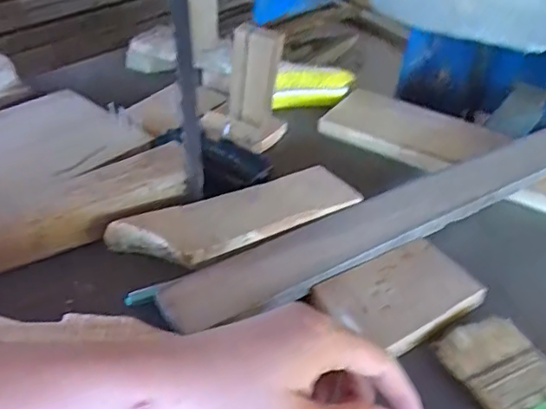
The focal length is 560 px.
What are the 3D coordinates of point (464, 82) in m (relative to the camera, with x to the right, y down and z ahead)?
(0.280, -0.179, 0.821)

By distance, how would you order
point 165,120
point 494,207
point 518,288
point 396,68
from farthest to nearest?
point 396,68, point 165,120, point 494,207, point 518,288

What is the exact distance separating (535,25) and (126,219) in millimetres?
304

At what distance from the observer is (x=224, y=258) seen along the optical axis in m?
0.418

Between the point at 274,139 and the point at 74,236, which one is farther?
the point at 274,139

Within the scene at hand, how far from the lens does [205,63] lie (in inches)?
25.58

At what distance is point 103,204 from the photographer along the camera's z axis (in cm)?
42.9

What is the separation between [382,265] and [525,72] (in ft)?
1.441

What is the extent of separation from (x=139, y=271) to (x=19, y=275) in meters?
0.084

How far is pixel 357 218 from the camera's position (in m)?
0.452

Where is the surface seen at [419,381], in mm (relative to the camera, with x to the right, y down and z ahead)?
(94, 114, 359)

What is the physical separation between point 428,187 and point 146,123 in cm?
27.5

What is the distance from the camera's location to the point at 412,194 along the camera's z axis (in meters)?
0.476

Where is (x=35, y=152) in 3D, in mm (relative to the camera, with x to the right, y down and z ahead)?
(-217, -48, 511)

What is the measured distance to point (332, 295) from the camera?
15.57 inches

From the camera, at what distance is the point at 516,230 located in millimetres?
474

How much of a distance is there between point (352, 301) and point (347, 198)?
0.345 feet

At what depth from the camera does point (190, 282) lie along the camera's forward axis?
0.397 m

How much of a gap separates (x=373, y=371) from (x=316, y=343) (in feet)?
0.146

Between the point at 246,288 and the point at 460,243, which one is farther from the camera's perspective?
the point at 460,243

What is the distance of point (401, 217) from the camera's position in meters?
0.456

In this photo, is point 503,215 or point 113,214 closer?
point 113,214

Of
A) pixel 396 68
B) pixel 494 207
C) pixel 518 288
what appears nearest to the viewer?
pixel 518 288
